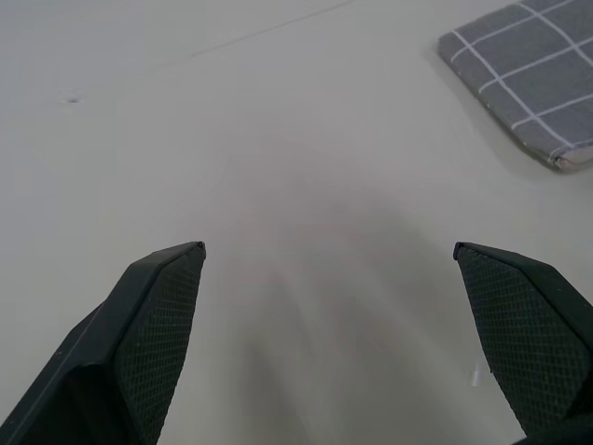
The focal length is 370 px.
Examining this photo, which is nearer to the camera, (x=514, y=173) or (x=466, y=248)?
(x=466, y=248)

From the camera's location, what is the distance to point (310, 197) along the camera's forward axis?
0.567ft

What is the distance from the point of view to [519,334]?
7.3 cm

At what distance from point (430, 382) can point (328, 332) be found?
40 mm

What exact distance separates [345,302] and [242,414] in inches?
2.08

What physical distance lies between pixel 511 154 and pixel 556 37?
0.087m

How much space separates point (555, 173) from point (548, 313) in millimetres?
129

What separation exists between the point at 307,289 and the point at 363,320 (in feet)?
0.081

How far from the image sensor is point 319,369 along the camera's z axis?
0.127 m

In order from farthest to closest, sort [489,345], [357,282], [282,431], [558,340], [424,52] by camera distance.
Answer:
[424,52] → [357,282] → [282,431] → [489,345] → [558,340]

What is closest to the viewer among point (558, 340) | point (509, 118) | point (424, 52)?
point (558, 340)

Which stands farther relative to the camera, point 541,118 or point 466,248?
point 541,118

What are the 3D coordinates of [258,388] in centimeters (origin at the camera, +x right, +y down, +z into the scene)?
(-1.3, 5.6, 12.3)

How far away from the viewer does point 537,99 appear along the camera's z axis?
18.4cm

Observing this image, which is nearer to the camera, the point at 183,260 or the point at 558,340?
the point at 558,340

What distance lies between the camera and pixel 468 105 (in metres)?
0.200

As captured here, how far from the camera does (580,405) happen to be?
0.199ft

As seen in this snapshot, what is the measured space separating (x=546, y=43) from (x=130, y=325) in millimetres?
250

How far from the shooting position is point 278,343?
0.438 feet

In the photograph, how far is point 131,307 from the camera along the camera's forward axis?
0.063 metres

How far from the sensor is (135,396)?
6.2cm

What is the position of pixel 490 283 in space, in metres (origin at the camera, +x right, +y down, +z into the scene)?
(0.045, 0.014, 0.086)

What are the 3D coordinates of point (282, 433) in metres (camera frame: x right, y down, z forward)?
(-0.004, 0.065, 0.113)
